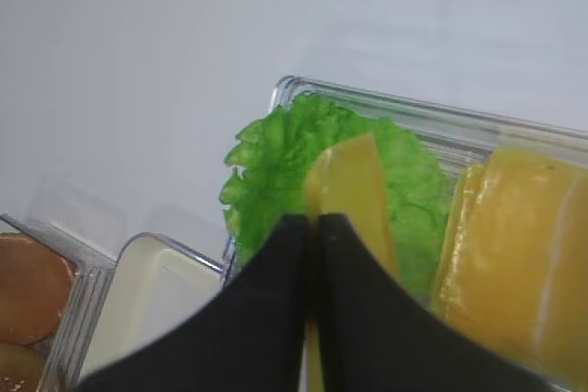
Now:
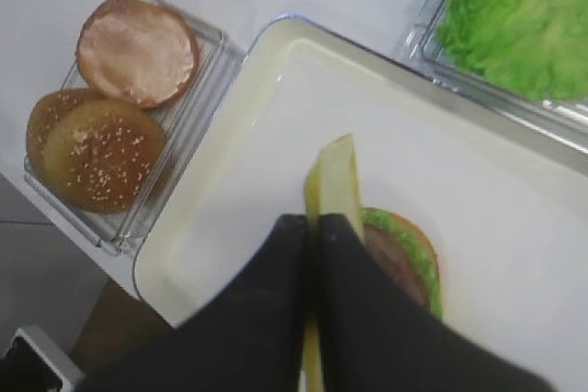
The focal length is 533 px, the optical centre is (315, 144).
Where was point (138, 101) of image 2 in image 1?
[18, 338]
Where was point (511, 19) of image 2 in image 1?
hidden
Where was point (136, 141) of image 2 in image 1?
[16, 387]
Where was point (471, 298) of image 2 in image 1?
out of view
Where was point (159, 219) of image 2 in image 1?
out of view
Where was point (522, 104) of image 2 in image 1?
hidden
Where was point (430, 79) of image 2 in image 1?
hidden
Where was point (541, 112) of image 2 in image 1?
hidden
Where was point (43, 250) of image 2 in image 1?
out of view
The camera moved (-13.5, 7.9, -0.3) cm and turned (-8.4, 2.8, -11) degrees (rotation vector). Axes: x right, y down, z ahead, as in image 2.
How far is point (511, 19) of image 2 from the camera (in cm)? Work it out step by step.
In image 1: hidden, so can't triangulate
Estimated depth ≈ 32.0 cm
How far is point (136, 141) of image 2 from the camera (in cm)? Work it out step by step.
In image 1: (16, 387)
Lens distortion: small
Without the rotation = (16, 387) rotated by (8.4, -2.8, 11) degrees = (-37, 243)
Disparity in x = -37 − 136 = -173 px
Pixels from centre = -37 − 315 = -352 px
Depth = (focal length × move right − pixels from centre × move ahead) / disparity = (533 × (-13.5) − (-352) × (-0.3)) / (-173) = (-7195.5 − 105.6) / (-173) = -7301.1 / (-173) = 42.2 cm
